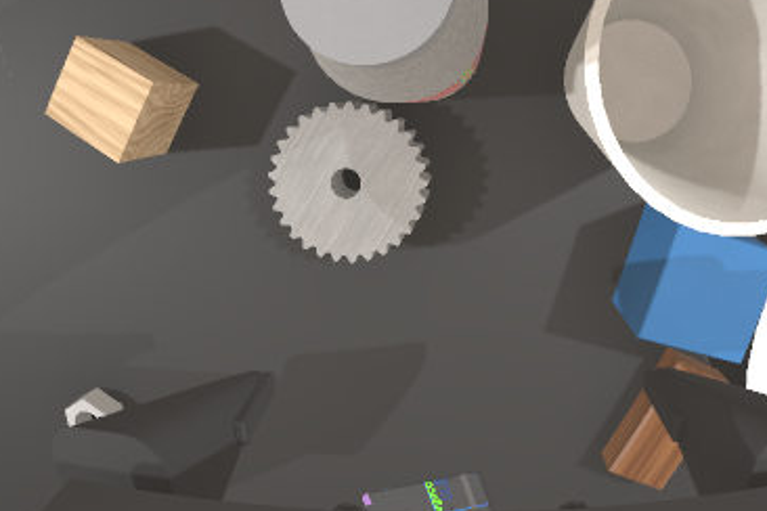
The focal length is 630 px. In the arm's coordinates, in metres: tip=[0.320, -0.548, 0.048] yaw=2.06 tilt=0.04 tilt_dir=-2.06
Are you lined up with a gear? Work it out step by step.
Gear: pixel (327, 193)
Spot straight below the gripper: (463, 278)
Error right in the image ≈ -0.047 m
Error up in the image ≈ 0.037 m
Image right, in the arm's axes = (cos(yaw), sin(yaw)) = (cos(2.06), sin(2.06)) = (-0.470, 0.883)
Image up, in the arm's axes = (-sin(yaw), cos(yaw)) = (-0.883, -0.470)
Move = error right * image right + error up * image up = -0.047 * (-0.470, 0.883) + 0.037 * (-0.883, -0.470) = (-0.011, -0.059) m
Target = tip + move = (0.320, -0.548) + (-0.011, -0.059) = (0.309, -0.607) m
Length of the move = sqrt((-0.011)^2 + (-0.059)^2) = 0.060 m
Lined up (within 0.02 m)? 0.060 >= 0.02, so no
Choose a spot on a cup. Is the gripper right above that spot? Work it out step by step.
Cup: pixel (728, 72)
Spot straight below the gripper: (463, 278)
Error right in the image ≈ 0.091 m
Error up in the image ≈ 0.079 m
Image right, in the arm's axes = (cos(yaw), sin(yaw)) = (cos(2.06), sin(2.06)) = (-0.470, 0.883)
Image up, in the arm's axes = (-sin(yaw), cos(yaw)) = (-0.883, -0.470)
Move = error right * image right + error up * image up = 0.091 * (-0.470, 0.883) + 0.079 * (-0.883, -0.470) = (-0.113, 0.043) m
Target = tip + move = (0.320, -0.548) + (-0.113, 0.043) = (0.207, -0.505) m
Length of the move = sqrt((-0.113)^2 + 0.043^2) = 0.121 m
Lined up (within 0.02 m)? 0.121 >= 0.02, so no
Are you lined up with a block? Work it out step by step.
Block: pixel (694, 287)
Spot straight below the gripper: (463, 278)
Error right in the image ≈ 0.078 m
Error up in the image ≈ 0.007 m
Image right, in the arm's axes = (cos(yaw), sin(yaw)) = (cos(2.06), sin(2.06)) = (-0.470, 0.883)
Image up, in the arm's axes = (-sin(yaw), cos(yaw)) = (-0.883, -0.470)
Move = error right * image right + error up * image up = 0.078 * (-0.470, 0.883) + 0.007 * (-0.883, -0.470) = (-0.043, 0.066) m
Target = tip + move = (0.320, -0.548) + (-0.043, 0.066) = (0.277, -0.482) m
Length of the move = sqrt((-0.043)^2 + 0.066^2) = 0.079 m
Lined up (within 0.02 m)? 0.079 >= 0.02, so no
